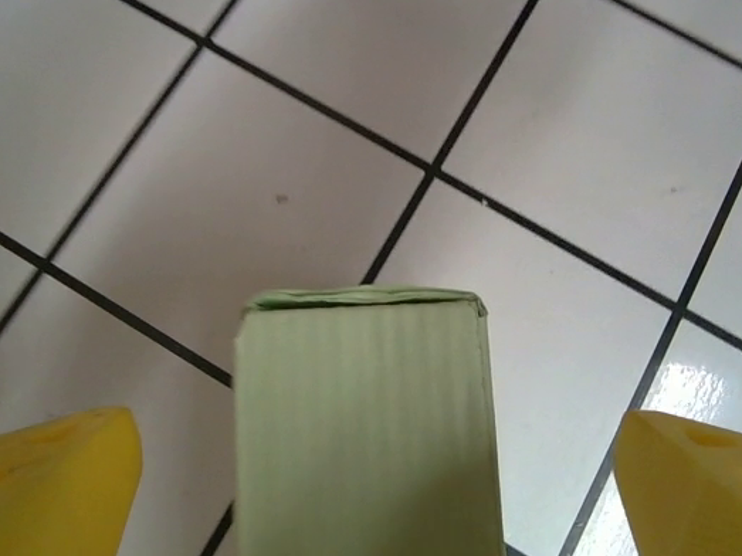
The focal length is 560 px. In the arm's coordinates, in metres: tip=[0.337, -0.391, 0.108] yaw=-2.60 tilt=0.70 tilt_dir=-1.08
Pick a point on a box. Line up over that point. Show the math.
Box: at (366, 453)
Going straight down, the gripper lands at: (377, 437)
Gap right in the picture: about -0.002 m
Gap up in the picture: about -0.001 m
Picture right, in the arm's axes = (cos(yaw), sin(yaw)) = (cos(-2.60), sin(-2.60)) = (-0.857, -0.516)
Picture up, in the arm's axes = (-sin(yaw), cos(yaw)) = (0.516, -0.857)
Move = gap right * picture right + gap up * picture up = -0.002 * (-0.857, -0.516) + (-0.001) * (0.516, -0.857) = (0.001, 0.002) m
Goal = tip + move = (0.337, -0.391) + (0.001, 0.002) = (0.338, -0.389) m
Length of the move = sqrt(0.001^2 + 0.002^2) = 0.002 m
Lined up before the move (within 0.02 m)? 0.002 < 0.02, so yes
